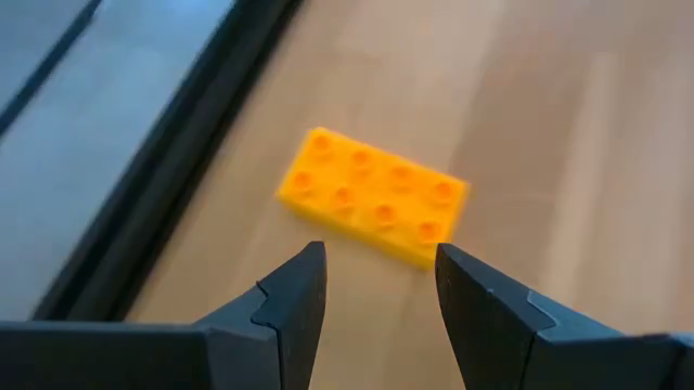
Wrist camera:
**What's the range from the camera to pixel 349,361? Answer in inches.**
Relative to the camera, pixel 349,361 sits at a depth of 5.2 in.

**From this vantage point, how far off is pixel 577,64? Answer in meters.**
From the viewpoint of this photo, pixel 577,64 is 0.178 m away.

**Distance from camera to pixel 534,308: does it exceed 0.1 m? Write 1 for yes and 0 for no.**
0

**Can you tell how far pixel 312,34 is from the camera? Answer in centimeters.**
Pixel 312,34 sits 19.0 cm from the camera.

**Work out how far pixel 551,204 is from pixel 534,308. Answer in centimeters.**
Pixel 534,308 lies at a distance from pixel 551,204 of about 10.3 cm.

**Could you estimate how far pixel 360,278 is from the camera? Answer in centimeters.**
Pixel 360,278 sits 14.3 cm from the camera.

